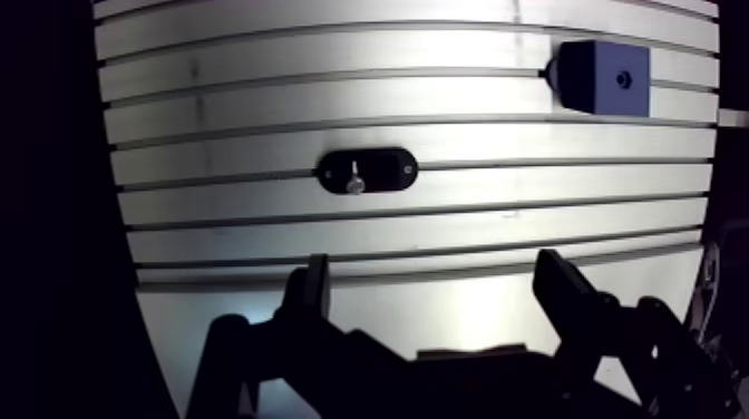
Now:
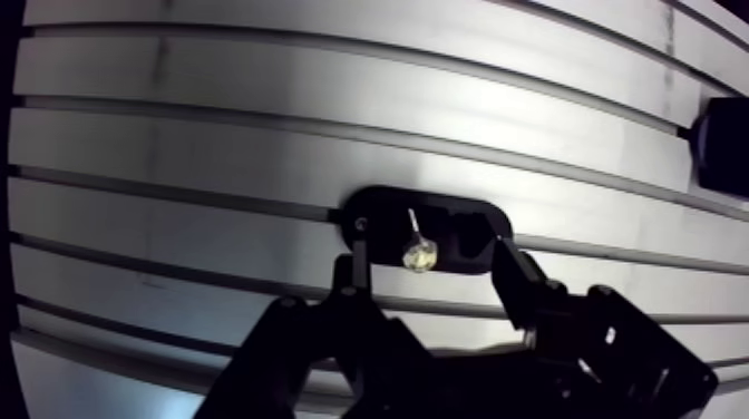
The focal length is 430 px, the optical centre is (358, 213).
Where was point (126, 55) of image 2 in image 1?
[177, 108]
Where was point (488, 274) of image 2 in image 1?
[412, 189]
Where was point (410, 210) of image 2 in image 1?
[353, 161]
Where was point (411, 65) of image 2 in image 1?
[339, 80]
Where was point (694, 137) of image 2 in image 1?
[548, 75]
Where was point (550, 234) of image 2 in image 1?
[446, 158]
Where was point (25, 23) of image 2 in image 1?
[102, 100]
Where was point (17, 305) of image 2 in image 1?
[136, 270]
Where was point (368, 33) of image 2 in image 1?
[310, 69]
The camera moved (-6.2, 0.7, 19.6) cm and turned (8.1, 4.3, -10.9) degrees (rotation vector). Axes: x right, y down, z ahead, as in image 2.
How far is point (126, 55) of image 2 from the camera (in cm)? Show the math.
Same point in image 1: (177, 108)
Lens distortion: too large to triangulate
Estimated depth: about 22.4 cm
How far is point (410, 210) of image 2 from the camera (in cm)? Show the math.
Same point in image 1: (353, 161)
Lens distortion: small
Without the rotation = (353, 161) rotated by (-8.1, -4.3, 10.9) degrees = (325, 219)
Disparity in x = 325 - 410 = -85 px
Pixels from centre = 325 - 358 = -33 px
Depth = (focal length * move right - pixels from centre * move ahead) / disparity = (430 * (-6.2) - (-33) * 19.6) / (-85) = (-2666 - (-646.8)) / (-85) = -2019.2 / (-85) = 23.8 cm
